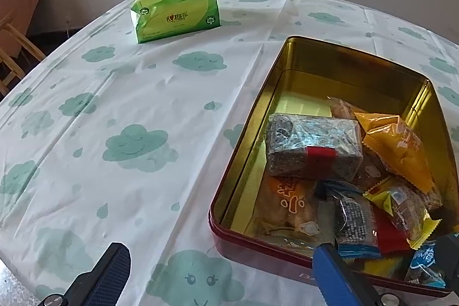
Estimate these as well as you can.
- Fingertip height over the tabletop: 6 centimetres
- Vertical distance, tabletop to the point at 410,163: 5 centimetres
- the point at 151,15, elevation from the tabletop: 4 centimetres
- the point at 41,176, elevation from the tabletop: 0 centimetres
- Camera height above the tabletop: 19 centimetres
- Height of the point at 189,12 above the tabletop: 4 centimetres
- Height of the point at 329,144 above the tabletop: 6 centimetres
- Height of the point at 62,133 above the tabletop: 0 centimetres
